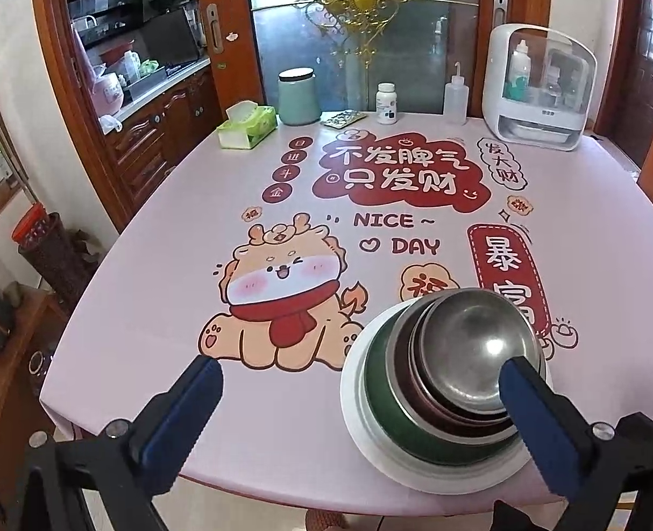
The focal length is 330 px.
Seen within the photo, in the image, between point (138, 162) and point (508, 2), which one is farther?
point (138, 162)

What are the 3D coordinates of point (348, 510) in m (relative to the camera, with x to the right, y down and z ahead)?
(0.015, 0.232, 0.250)

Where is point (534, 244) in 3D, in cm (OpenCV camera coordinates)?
(32.1, -3.3, 44.0)

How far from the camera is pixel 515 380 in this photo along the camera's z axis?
0.091m

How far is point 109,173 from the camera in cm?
118.2

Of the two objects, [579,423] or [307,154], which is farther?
[307,154]

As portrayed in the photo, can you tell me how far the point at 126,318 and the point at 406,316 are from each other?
402mm

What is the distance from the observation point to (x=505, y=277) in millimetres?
405

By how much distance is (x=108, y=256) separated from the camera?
1.756 feet

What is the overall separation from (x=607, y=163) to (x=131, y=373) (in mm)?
1083

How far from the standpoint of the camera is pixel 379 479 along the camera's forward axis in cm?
26.3

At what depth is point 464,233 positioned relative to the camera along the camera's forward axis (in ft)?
1.549

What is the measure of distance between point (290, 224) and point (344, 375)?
278 mm

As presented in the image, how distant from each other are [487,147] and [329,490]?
72.0cm

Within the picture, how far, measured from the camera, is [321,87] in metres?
0.840

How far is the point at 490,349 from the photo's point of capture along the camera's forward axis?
246 millimetres

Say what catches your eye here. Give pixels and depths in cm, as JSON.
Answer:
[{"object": "worktop", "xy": [144, 309], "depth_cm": 43.8}]

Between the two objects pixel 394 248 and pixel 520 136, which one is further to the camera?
pixel 520 136
